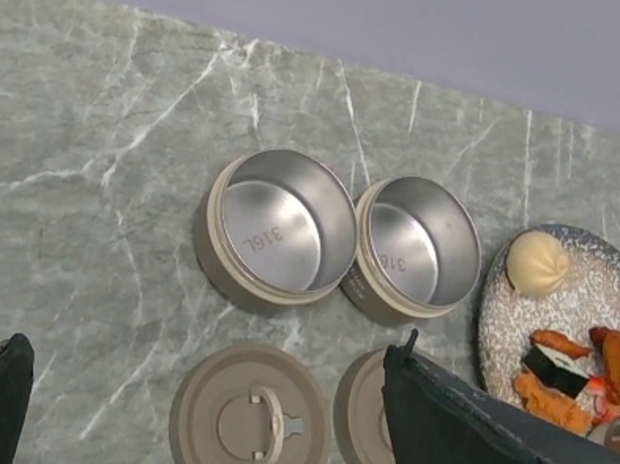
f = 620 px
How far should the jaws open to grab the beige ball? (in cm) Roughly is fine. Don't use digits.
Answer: five centimetres
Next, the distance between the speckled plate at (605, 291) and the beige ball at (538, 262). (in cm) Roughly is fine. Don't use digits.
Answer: fourteen centimetres
